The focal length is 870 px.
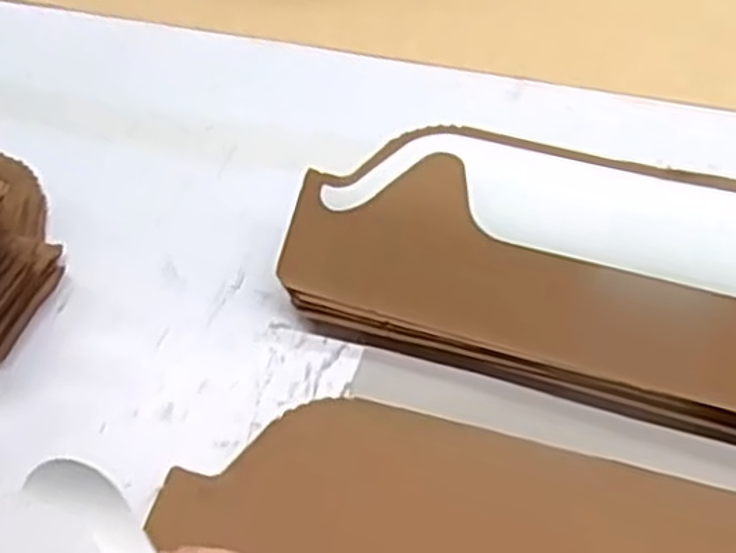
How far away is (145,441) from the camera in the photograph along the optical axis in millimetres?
491

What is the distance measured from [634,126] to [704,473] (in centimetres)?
23.7

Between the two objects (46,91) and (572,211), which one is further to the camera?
(46,91)

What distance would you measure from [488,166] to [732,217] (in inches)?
5.55

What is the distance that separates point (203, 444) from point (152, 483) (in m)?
0.03

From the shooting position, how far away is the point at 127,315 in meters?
0.54

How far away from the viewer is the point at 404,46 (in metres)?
0.66

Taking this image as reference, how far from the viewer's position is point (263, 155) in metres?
0.60

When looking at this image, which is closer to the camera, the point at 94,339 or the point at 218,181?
the point at 94,339

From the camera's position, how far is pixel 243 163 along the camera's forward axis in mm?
604

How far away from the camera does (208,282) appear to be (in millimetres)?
550

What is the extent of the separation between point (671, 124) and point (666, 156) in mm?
31

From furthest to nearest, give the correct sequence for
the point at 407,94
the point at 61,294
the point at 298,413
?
the point at 407,94
the point at 61,294
the point at 298,413

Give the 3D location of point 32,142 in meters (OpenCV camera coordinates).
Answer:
(-0.241, -0.097, 0.623)

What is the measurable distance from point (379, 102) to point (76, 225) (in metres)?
0.22

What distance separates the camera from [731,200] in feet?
1.61

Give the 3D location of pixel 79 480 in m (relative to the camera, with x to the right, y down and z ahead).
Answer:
(-0.098, 0.068, 0.311)

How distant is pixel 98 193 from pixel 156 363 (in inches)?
5.58

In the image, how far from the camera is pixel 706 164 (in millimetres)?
557

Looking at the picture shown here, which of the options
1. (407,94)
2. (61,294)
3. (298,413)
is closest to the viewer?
(298,413)

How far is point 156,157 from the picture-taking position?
0.62 metres

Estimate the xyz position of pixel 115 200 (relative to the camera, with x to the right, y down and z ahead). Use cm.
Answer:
(-17.1, -5.3, 59.1)
